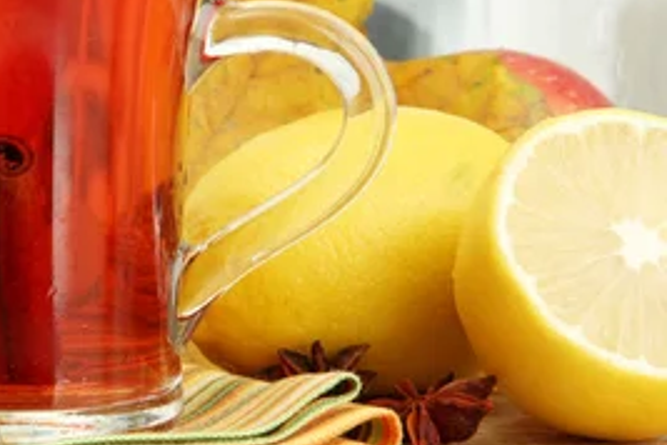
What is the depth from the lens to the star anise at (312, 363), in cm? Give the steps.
Opposite edges: (274, 360), (375, 374)
Real size across the line of sight ≈ 2.0 cm
Apparent size = √((375 - 274)² + (374 - 360)²) = 102 px
Focal length ≈ 3930 px
Depth = focal length · real size / apparent size = 3930 · 2.0 / 102 = 77.1 cm
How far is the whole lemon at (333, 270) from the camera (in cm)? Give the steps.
Opposite edges: (188, 205), (474, 203)
Real size across the line of sight ≈ 5.6 cm
Apparent size = √((474 - 188)² + (205 - 203)²) = 286 px
Depth = focal length · real size / apparent size = 3930 · 5.6 / 286 = 77.0 cm
